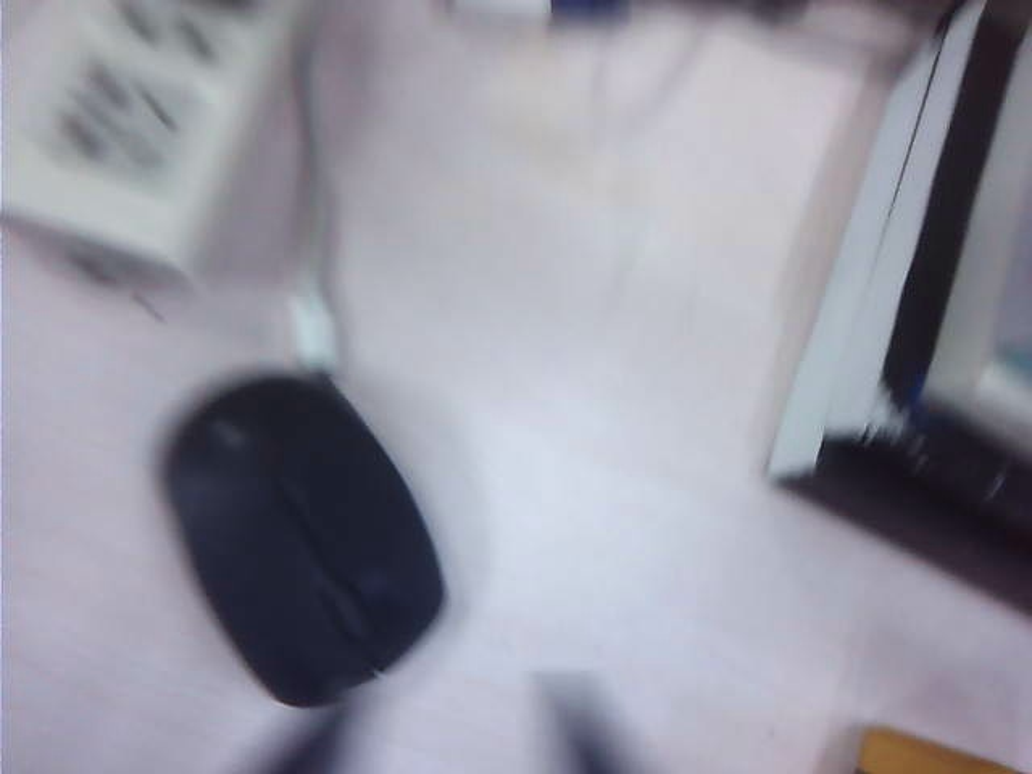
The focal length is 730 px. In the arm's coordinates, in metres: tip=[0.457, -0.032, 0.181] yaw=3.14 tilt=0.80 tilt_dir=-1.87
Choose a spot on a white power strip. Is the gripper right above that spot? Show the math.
White power strip: at (126, 136)
Going straight down, the gripper lands at: (366, 622)
Gap right in the picture ≈ -0.077 m
Gap up in the picture ≈ 0.129 m
Picture right, in the arm's axes = (cos(yaw), sin(yaw)) = (cos(3.14), sin(3.14)) = (-1.000, 0.002)
Picture up, in the arm's axes = (-sin(yaw), cos(yaw)) = (-0.002, -1.000)
Move = gap right * picture right + gap up * picture up = -0.077 * (-1.000, 0.002) + 0.129 * (-0.002, -1.000) = (0.077, -0.129) m
Goal = tip + move = (0.457, -0.032) + (0.077, -0.129) = (0.534, -0.161) m
Length of the move = sqrt(0.077^2 + (-0.129)^2) = 0.150 m
Lined up (within 0.02 m)? 0.150 >= 0.02, so no
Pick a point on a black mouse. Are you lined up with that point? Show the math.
Black mouse: at (307, 536)
Going straight down, the gripper lands at: (366, 622)
Gap right in the picture ≈ -0.018 m
Gap up in the picture ≈ 0.022 m
Picture right, in the arm's axes = (cos(yaw), sin(yaw)) = (cos(3.14), sin(3.14)) = (-1.000, 0.002)
Picture up, in the arm's axes = (-sin(yaw), cos(yaw)) = (-0.002, -1.000)
Move = gap right * picture right + gap up * picture up = -0.018 * (-1.000, 0.002) + 0.022 * (-0.002, -1.000) = (0.018, -0.022) m
Goal = tip + move = (0.457, -0.032) + (0.018, -0.022) = (0.475, -0.054) m
Length of the move = sqrt(0.018^2 + (-0.022)^2) = 0.028 m
Lined up (within 0.02 m)? 0.028 >= 0.02, so no
